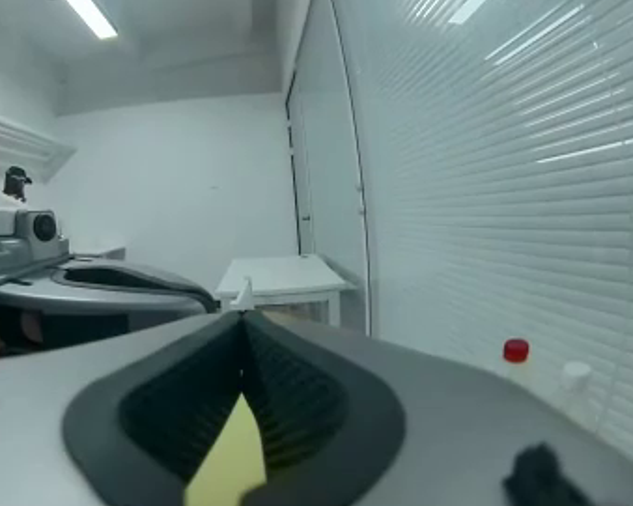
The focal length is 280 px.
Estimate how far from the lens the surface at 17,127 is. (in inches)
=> 62.2 in
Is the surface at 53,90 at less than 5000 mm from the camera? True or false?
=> True
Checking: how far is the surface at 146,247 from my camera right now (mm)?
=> 2973 mm
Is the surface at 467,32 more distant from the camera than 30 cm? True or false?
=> True
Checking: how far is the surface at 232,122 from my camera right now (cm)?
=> 304.1 cm
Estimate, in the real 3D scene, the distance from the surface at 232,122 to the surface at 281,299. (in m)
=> 2.586 m
